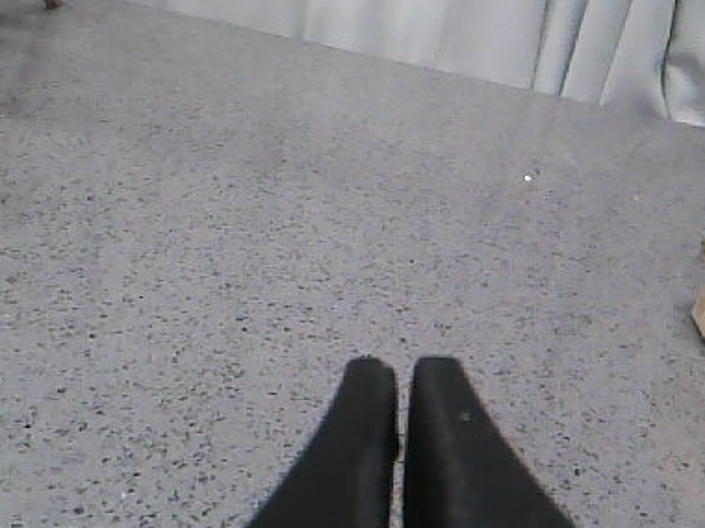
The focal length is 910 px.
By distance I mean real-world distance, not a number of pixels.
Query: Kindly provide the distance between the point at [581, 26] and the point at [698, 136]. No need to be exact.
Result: They're about 131 millimetres apart.
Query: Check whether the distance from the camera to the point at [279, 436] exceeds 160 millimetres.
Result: yes
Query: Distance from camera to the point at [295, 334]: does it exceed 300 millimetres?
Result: yes
